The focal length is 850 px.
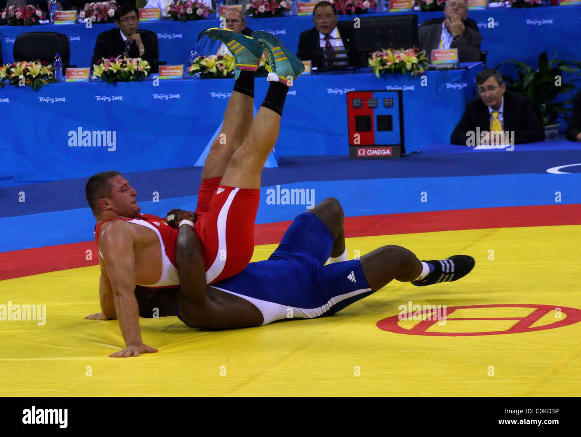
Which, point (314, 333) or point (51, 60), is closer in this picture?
point (314, 333)

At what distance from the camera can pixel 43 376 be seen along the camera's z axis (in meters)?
2.94

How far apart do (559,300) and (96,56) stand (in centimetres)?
757

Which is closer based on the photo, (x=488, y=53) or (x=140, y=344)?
(x=140, y=344)

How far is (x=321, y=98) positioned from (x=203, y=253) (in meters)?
5.44

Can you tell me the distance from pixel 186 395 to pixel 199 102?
6475 millimetres

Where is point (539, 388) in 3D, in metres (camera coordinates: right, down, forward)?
(0.73, 0.50, 2.47)

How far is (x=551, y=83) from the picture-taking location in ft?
29.2

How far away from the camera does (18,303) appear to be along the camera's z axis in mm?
4141

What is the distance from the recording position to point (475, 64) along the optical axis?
8680mm

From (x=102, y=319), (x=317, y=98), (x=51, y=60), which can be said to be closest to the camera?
(x=102, y=319)

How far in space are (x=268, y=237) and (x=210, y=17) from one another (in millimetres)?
5544

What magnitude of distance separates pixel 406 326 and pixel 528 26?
6687 millimetres

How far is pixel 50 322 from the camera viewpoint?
3.80m

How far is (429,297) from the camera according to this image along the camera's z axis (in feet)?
12.8

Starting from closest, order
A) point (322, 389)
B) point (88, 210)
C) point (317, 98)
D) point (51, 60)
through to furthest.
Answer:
point (322, 389)
point (88, 210)
point (317, 98)
point (51, 60)

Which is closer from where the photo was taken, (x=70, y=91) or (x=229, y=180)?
(x=229, y=180)

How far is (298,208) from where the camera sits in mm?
6598

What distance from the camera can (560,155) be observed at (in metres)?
7.72

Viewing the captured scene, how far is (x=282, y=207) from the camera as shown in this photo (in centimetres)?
669

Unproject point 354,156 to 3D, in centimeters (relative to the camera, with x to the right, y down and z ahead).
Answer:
(64, -62, 849)

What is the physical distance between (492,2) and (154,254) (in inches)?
288

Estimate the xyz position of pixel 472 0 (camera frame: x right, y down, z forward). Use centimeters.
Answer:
(205, -246, 953)
